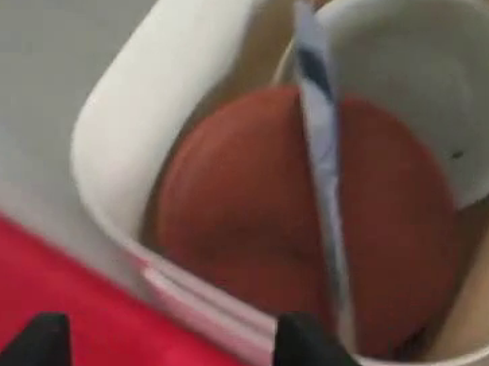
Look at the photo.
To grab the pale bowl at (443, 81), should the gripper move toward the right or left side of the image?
right

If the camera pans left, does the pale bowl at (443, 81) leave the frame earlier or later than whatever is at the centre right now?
earlier

